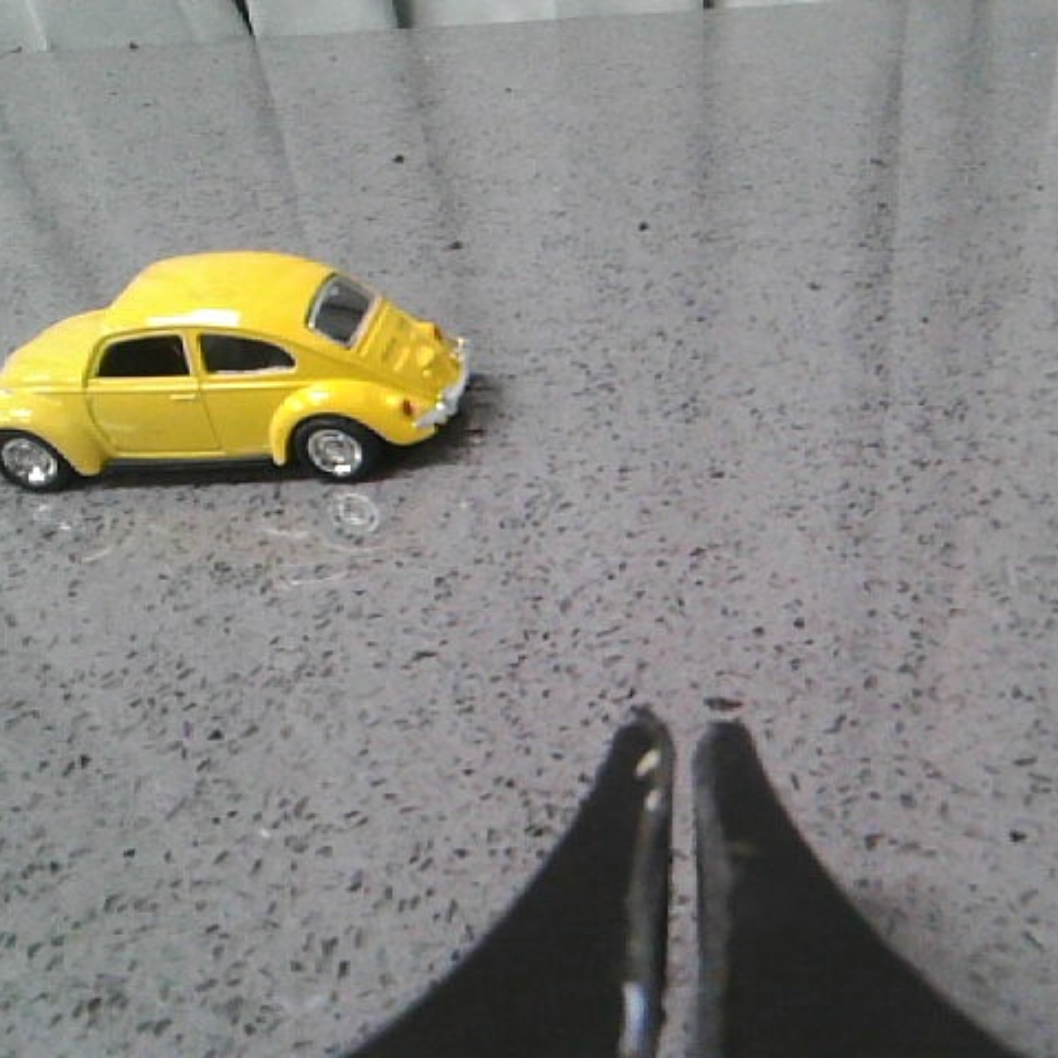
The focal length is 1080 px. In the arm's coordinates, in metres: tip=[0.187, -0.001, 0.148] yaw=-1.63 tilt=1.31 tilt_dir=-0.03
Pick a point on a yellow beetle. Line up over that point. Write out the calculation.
Yellow beetle: at (217, 366)
Going straight down, the gripper lands at: (720, 1005)
Error right in the image ≈ -0.097 m
Error up in the image ≈ 0.129 m
Image right, in the arm's axes = (cos(yaw), sin(yaw)) = (cos(-1.63), sin(-1.63)) = (-0.059, -0.998)
Image up, in the arm's axes = (-sin(yaw), cos(yaw)) = (0.998, -0.059)
Move = error right × image right + error up × image up = -0.097 × (-0.059, -0.998) + 0.129 × (0.998, -0.059) = (0.134, 0.089) m
Goal = tip + move = (0.187, -0.001) + (0.134, 0.089) = (0.321, 0.088) m
Distance to move = √(0.134² + 0.089²) = 0.161 m
Lined up to begin with (within 0.02 m)? 0.161 ≥ 0.02, so no
